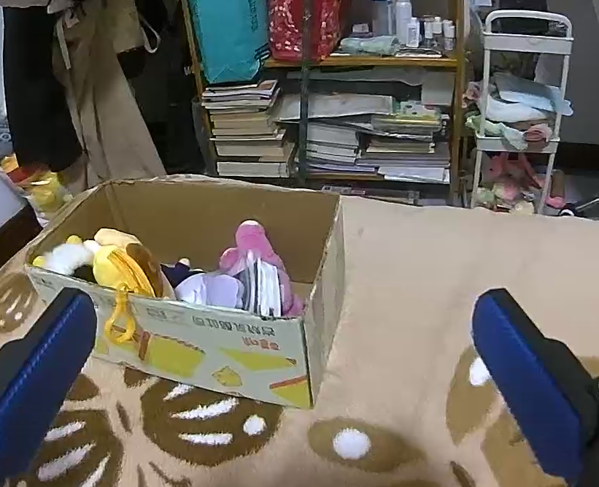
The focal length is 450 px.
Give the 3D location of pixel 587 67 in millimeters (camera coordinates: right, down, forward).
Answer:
(887, -488, 1086)

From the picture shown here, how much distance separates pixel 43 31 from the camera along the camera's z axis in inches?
34.47

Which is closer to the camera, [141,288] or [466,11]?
[141,288]

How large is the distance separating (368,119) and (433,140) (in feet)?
0.598

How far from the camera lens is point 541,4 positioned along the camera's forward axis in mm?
698

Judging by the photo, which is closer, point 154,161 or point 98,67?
point 98,67

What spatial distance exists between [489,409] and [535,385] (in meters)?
0.286

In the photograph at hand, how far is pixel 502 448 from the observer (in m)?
0.295

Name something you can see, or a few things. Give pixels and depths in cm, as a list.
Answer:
- box (214, 347): 30.8 cm

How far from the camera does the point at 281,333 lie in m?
0.280

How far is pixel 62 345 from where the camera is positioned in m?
0.090

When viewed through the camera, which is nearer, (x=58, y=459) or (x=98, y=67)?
(x=58, y=459)

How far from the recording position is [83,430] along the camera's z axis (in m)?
0.331

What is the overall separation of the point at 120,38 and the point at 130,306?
97.4 centimetres

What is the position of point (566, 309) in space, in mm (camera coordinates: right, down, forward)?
(260, 75, 385)

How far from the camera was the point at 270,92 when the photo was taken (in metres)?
1.090

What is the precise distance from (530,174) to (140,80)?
3.785ft

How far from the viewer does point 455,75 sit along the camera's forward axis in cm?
102.7
